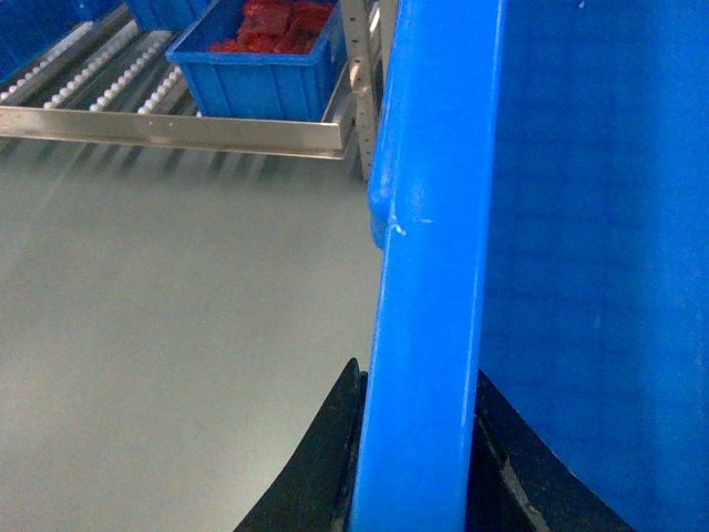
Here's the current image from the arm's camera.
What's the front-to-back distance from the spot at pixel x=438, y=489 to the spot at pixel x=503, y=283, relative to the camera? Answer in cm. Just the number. 15.6
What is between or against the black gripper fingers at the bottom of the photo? A smooth blue object's edge
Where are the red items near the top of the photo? The red items are inside a blue bin.
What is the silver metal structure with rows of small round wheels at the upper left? It is a metal roller rack.
